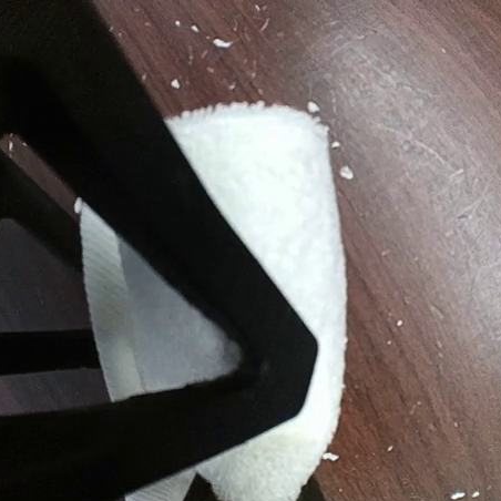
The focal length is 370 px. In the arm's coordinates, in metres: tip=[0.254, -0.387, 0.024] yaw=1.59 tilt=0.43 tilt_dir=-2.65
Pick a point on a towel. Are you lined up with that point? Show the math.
Towel: pixel (142, 329)
Going straight down, the gripper lands at: (268, 438)
Error right in the image ≈ -0.028 m
Error up in the image ≈ 0.040 m
Image right, in the arm's axes = (cos(yaw), sin(yaw)) = (cos(1.59), sin(1.59)) = (-0.019, 1.000)
Image up, in the arm's axes = (-sin(yaw), cos(yaw)) = (-1.000, -0.019)
Move = error right × image right + error up × image up = -0.028 × (-0.019, 1.000) + 0.040 × (-1.000, -0.019) = (-0.039, -0.029) m
Goal = tip + move = (0.254, -0.387) + (-0.039, -0.029) = (0.215, -0.416) m
Length of the move = √((-0.039)² + (-0.029)²) = 0.049 m
Lined up (within 0.02 m)? 0.049 ≥ 0.02, so no
